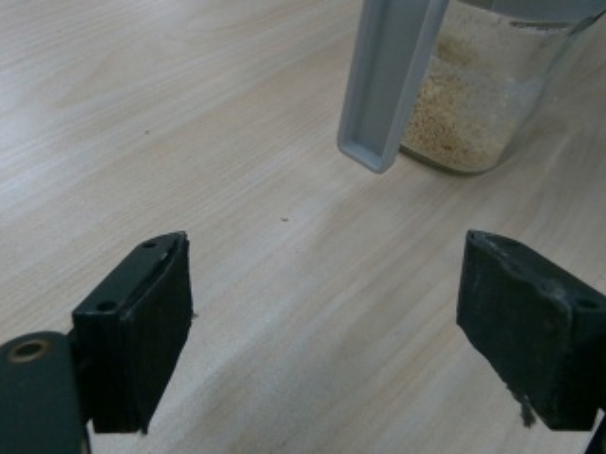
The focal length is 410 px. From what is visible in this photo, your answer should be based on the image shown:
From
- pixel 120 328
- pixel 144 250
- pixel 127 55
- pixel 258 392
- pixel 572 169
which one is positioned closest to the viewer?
pixel 120 328

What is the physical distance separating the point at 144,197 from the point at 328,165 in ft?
0.256

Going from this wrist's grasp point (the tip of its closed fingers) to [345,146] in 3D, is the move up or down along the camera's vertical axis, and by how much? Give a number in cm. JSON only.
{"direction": "up", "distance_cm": 3.6}

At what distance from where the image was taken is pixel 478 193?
0.174 m

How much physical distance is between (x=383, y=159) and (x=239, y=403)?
0.300ft

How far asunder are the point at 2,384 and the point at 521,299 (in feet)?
0.274

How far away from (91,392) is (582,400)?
0.079 m

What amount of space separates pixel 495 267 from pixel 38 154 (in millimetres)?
185

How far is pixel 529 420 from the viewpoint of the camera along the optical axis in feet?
0.391

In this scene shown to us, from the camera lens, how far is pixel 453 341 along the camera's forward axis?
13.6cm

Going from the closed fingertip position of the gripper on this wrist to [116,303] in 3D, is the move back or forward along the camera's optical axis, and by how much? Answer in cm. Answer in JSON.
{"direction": "back", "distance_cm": 4.9}

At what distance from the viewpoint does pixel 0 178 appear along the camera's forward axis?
0.168 m

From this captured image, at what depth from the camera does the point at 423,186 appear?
0.175m

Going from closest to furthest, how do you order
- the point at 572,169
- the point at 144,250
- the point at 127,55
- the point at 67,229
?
the point at 144,250, the point at 67,229, the point at 572,169, the point at 127,55

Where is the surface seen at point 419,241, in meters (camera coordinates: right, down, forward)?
(0.044, 0.005, 0.159)

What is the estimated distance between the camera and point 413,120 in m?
0.167

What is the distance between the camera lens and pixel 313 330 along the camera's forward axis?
13.6 cm

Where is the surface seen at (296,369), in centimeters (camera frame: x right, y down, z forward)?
(-0.2, 4.4, 12.8)

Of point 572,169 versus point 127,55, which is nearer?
point 572,169

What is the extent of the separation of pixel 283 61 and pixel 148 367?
19.5 cm

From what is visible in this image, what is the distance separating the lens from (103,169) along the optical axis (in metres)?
0.173

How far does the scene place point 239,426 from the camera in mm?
118

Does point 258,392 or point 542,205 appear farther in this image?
point 542,205

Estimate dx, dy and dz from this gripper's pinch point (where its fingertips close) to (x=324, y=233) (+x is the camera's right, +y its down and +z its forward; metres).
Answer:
(0.001, -0.005, 0.045)

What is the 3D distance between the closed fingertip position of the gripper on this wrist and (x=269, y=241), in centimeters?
4.6

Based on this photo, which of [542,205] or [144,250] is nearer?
[144,250]

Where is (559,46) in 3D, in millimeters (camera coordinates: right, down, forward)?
(80, -57, 130)
